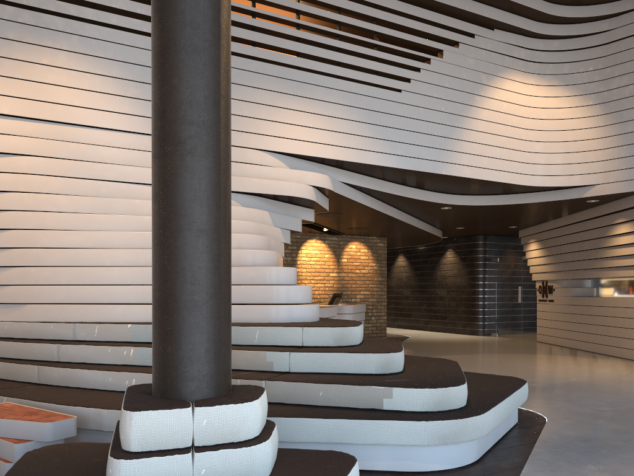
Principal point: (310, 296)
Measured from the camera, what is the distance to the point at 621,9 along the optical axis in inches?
324

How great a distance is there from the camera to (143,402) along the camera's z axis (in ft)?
7.86

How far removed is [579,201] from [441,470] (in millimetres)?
7195

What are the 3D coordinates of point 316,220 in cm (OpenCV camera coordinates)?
(10, -144, 1034)

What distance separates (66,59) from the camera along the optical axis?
545 centimetres

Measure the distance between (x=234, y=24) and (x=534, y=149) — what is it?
16.8ft

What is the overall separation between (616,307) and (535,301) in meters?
3.05

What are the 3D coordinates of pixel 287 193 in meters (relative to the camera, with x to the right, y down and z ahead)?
(-0.28, -1.25, 6.54)

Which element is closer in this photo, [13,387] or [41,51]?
[13,387]

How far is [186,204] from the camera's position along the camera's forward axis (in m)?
2.46

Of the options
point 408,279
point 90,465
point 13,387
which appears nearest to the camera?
point 90,465

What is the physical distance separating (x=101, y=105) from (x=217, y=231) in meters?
3.90

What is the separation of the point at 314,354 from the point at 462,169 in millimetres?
4953

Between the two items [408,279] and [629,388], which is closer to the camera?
[629,388]

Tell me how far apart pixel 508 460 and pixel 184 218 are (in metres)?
2.87

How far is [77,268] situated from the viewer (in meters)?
5.26

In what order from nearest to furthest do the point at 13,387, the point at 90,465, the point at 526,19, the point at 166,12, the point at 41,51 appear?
the point at 166,12
the point at 90,465
the point at 13,387
the point at 41,51
the point at 526,19

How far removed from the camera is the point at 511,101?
8.54 meters

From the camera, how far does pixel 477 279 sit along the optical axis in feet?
48.0

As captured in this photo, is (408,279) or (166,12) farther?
(408,279)

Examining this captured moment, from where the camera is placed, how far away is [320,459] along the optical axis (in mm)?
2755

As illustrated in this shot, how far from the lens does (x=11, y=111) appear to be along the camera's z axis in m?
5.22

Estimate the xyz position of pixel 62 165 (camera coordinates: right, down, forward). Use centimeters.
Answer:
(-247, -131, 544)
